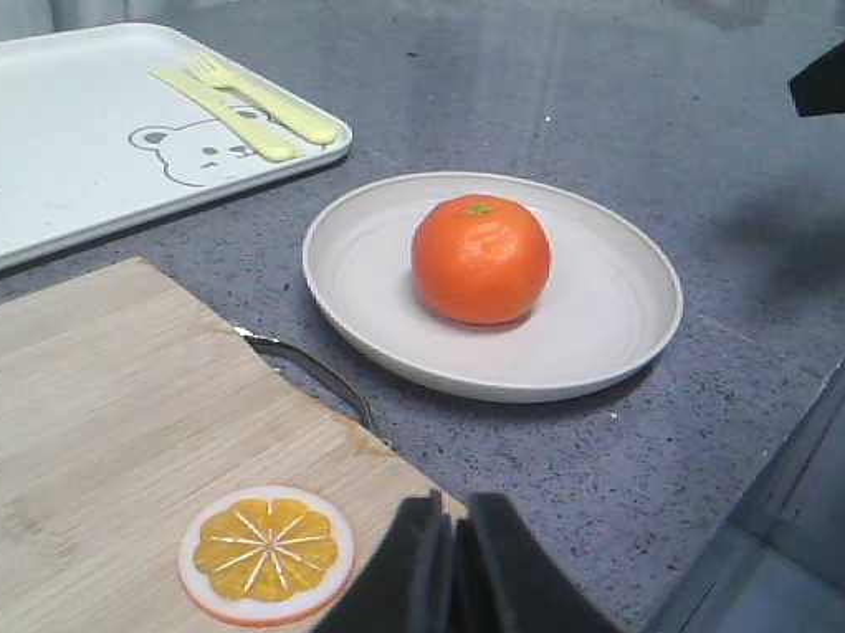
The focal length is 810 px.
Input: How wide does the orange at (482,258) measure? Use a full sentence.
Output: For the orange at (482,258), the width is 0.070m.
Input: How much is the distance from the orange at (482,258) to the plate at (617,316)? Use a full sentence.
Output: A straight line from the orange at (482,258) to the plate at (617,316) would be 0.094m long.
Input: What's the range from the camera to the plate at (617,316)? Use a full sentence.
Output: The plate at (617,316) sits 0.438m from the camera.
